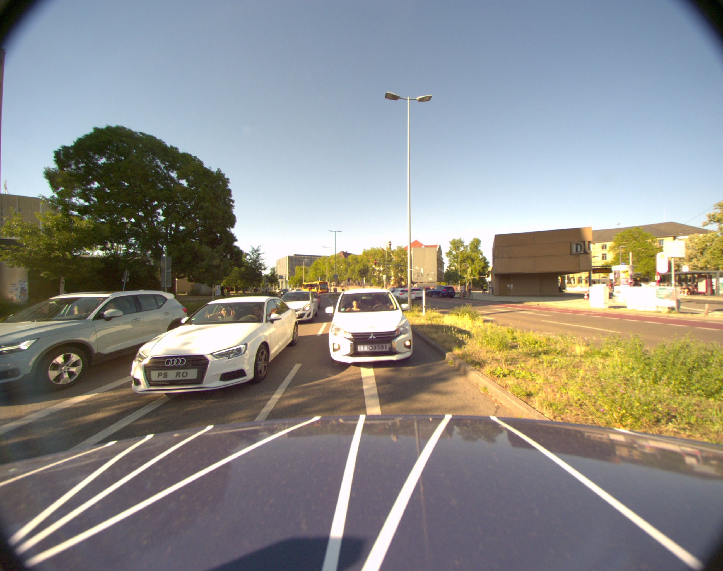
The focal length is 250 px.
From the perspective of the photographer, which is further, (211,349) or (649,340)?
(649,340)

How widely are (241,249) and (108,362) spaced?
113 ft

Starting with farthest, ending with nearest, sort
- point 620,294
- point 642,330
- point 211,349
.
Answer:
1. point 620,294
2. point 642,330
3. point 211,349

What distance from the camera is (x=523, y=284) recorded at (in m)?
32.5

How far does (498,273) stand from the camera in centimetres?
3060

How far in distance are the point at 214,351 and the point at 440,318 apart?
1021 centimetres

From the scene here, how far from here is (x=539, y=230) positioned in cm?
2870

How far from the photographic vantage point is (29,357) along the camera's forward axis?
12.5 feet

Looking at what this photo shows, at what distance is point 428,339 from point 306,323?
6507 mm

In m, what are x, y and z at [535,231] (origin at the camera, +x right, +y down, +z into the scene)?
(19.66, -6.48, 28.96)

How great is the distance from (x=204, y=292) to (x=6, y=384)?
46.2 m

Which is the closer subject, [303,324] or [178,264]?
[303,324]

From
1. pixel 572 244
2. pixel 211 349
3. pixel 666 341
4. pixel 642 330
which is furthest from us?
pixel 572 244

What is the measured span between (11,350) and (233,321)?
300cm

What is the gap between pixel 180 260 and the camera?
91.8ft

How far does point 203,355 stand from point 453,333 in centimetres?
666

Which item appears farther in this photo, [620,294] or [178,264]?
[178,264]

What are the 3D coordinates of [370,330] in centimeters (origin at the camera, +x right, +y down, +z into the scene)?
(13, 78, 474)

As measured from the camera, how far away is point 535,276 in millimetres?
31948

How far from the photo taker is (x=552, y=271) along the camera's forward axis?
28301mm

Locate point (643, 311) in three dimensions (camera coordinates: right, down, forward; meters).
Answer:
(15.03, 1.25, 13.62)

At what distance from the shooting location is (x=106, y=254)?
116ft

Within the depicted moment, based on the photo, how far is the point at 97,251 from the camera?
414 inches
